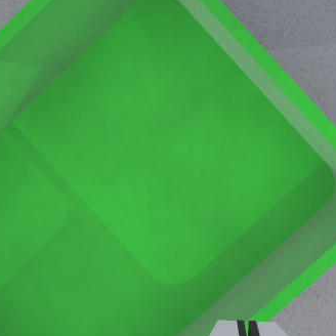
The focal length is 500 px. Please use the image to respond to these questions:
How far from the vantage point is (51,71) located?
0.826ft

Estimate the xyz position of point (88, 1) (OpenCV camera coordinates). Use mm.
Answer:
(-34, -71, 218)

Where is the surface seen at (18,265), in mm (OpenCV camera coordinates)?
(-78, 51, 273)

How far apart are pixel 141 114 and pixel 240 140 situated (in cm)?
5.2

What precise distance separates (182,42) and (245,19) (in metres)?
0.034

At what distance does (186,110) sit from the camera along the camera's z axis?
25.5 cm

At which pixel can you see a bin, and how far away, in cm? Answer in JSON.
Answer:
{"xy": [116, 180], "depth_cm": 26.3}

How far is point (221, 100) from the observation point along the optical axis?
9.93 inches

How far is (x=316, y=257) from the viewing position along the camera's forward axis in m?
0.188

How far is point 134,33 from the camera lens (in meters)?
0.257

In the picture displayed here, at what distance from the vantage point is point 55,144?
267 mm

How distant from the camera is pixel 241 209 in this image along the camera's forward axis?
0.254 metres

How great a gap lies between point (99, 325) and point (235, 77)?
0.147 meters

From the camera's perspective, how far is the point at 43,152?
268 millimetres
